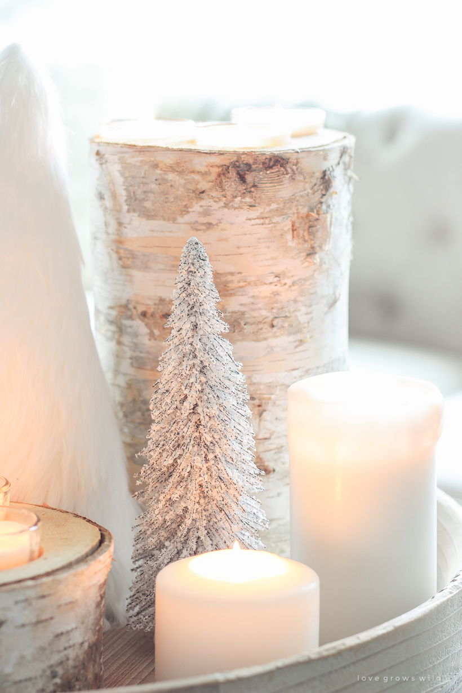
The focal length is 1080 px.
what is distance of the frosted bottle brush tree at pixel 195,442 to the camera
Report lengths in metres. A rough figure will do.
0.53m
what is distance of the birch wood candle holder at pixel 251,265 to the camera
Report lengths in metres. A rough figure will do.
0.60m
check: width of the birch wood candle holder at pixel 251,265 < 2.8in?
no
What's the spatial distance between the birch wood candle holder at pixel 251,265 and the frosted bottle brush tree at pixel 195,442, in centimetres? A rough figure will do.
12cm
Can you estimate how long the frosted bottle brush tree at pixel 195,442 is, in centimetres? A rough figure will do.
19cm
